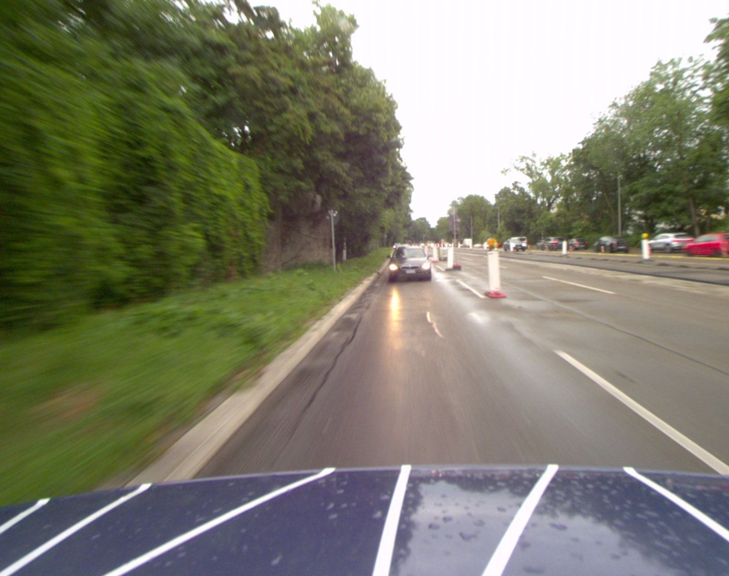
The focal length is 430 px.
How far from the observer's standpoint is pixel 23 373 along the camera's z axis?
4.83 meters

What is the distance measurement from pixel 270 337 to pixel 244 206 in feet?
25.4

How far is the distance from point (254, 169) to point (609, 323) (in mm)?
11300

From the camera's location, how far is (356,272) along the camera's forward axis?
20945 millimetres

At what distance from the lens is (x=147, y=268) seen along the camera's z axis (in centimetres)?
947

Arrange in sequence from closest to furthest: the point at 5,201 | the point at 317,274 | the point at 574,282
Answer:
the point at 5,201 < the point at 574,282 < the point at 317,274

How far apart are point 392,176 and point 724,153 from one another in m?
30.7

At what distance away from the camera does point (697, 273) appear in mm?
14758

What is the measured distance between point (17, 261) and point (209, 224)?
5.13m

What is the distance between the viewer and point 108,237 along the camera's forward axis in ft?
28.6

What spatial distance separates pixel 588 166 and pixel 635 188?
33.6ft

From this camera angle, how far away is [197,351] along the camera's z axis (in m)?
6.03

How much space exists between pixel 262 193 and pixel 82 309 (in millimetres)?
8268

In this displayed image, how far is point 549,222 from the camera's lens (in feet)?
217

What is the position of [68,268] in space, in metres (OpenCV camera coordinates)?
(-4.62, -0.36, 7.40)

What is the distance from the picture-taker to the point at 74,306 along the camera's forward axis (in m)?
7.53

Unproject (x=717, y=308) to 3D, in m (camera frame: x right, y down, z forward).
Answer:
(7.41, 0.44, 8.43)

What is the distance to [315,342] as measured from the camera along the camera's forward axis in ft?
23.8

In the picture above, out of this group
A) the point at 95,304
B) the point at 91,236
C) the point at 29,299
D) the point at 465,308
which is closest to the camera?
the point at 29,299

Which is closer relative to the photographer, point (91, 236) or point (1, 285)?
point (1, 285)

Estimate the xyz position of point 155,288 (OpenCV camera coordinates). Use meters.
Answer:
(-4.22, -0.03, 9.46)

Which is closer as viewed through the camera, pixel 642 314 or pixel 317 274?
pixel 642 314

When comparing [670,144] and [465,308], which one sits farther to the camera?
[670,144]
